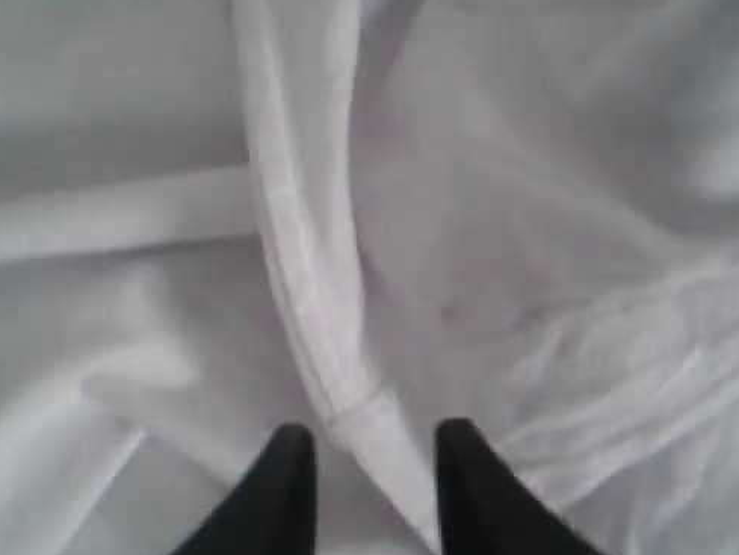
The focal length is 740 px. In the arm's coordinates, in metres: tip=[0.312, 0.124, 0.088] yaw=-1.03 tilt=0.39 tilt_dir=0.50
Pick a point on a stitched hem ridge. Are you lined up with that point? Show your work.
Stitched hem ridge: at (298, 279)
Where the gripper would land: (364, 394)
Error right in the image ≈ -0.020 m
Error up in the image ≈ 0.033 m
Image right, in the arm's axes = (cos(yaw), sin(yaw)) = (cos(-1.03), sin(-1.03)) = (0.515, -0.857)
Image up, in the arm's axes = (-sin(yaw), cos(yaw)) = (0.857, 0.515)
Move = error right × image right + error up × image up = -0.020 × (0.515, -0.857) + 0.033 × (0.857, 0.515) = (0.018, 0.034) m
Target = tip + move = (0.312, 0.124) + (0.018, 0.034) = (0.330, 0.158) m
Distance to move = √(0.018² + 0.034²) = 0.038 m
Lined up (within 0.02 m)? 0.038 ≥ 0.02, so no
